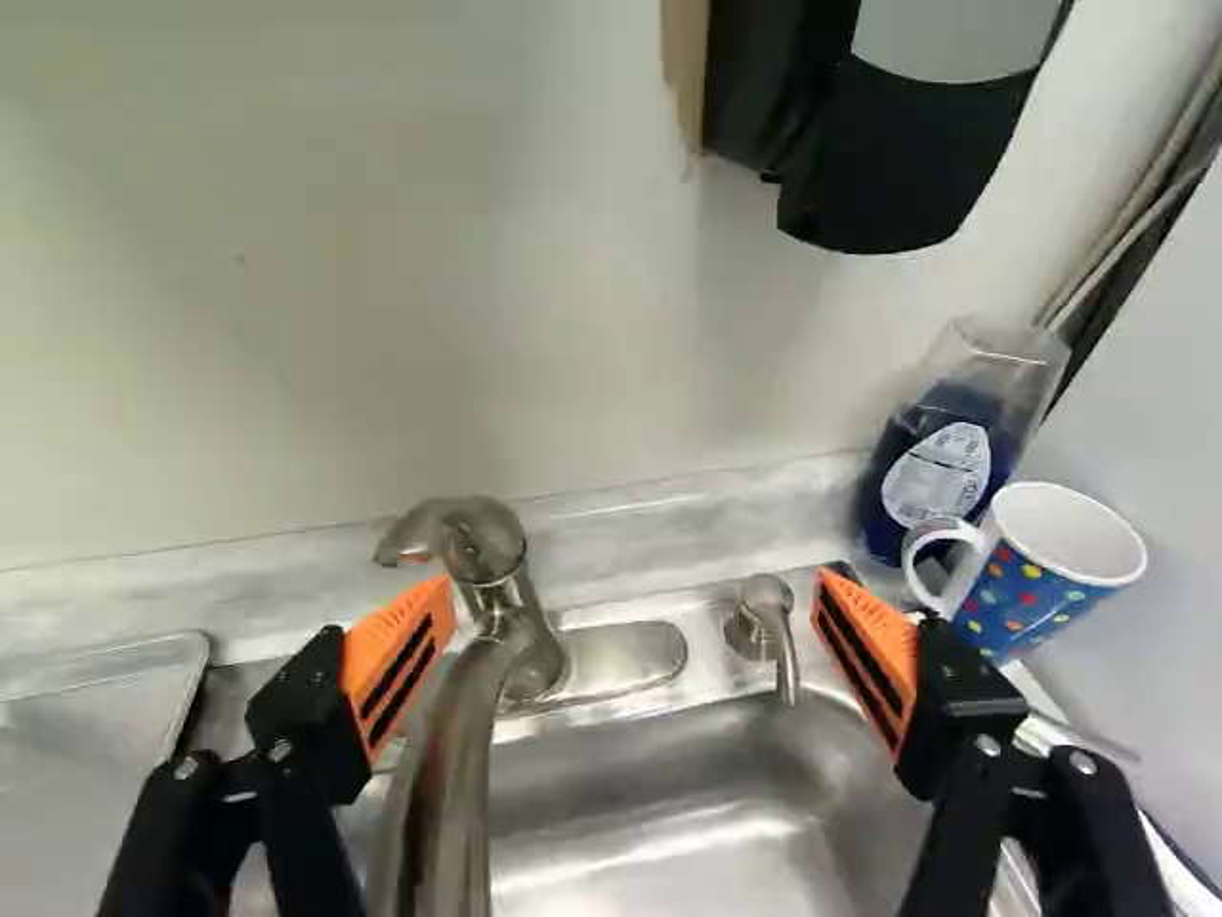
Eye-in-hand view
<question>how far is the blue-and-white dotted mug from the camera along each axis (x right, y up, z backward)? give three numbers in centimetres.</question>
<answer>[26.5, -8.1, -29.8]</answer>
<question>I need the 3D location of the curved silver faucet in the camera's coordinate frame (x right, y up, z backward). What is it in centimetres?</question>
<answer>[-5.7, -9.8, -15.4]</answer>
